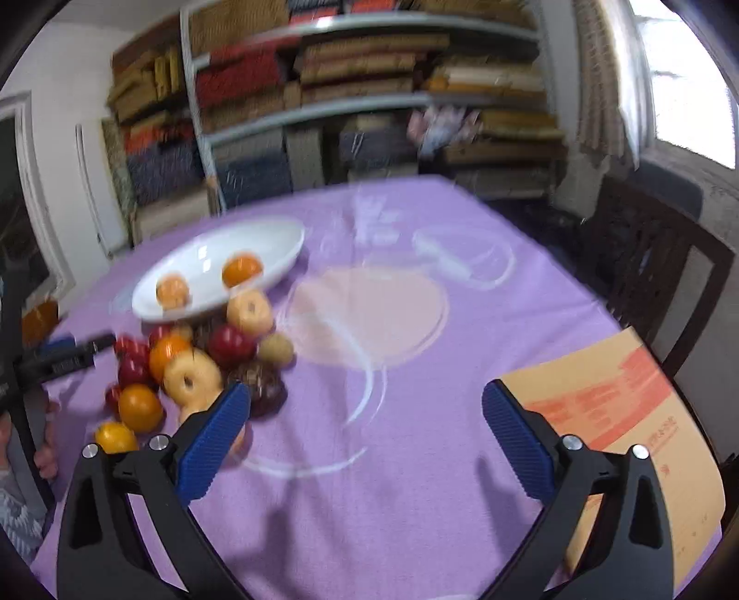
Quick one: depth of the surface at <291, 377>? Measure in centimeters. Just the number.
20.7
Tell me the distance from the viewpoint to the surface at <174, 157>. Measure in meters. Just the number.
1.183
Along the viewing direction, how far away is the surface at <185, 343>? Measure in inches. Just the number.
8.1
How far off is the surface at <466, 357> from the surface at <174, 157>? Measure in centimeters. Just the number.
175.8
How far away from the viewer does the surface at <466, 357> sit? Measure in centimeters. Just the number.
20.0
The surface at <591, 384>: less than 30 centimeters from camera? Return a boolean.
true
